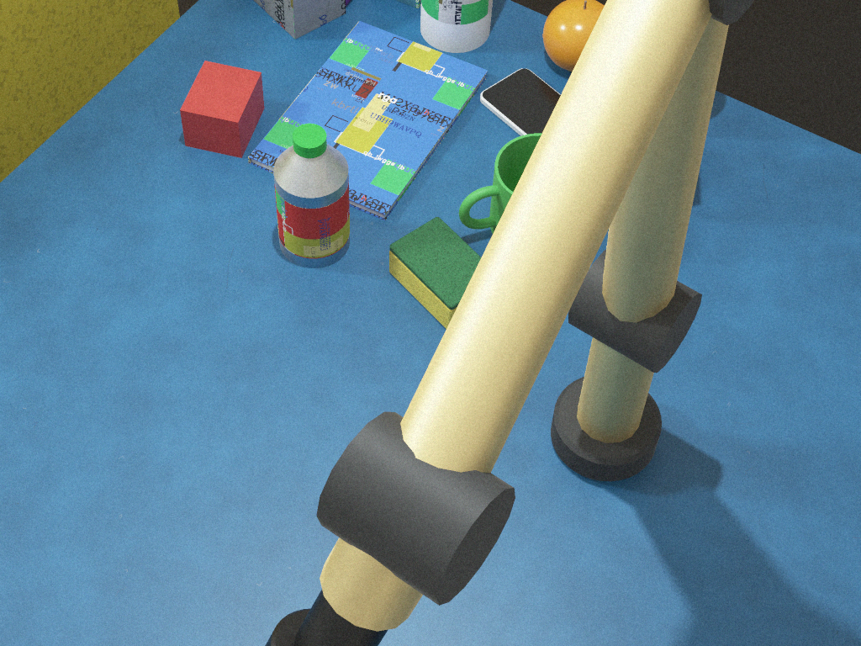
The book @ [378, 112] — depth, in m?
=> 1.48 m.
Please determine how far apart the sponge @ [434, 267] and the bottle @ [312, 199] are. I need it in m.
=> 0.13 m.
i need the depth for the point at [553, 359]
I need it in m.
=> 1.32 m.
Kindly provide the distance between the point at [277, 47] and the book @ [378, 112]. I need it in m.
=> 0.15 m.
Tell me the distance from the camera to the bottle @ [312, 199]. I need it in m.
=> 1.29 m.
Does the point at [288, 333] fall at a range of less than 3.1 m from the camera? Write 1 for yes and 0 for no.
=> 1
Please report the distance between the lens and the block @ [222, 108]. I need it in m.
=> 1.42 m.
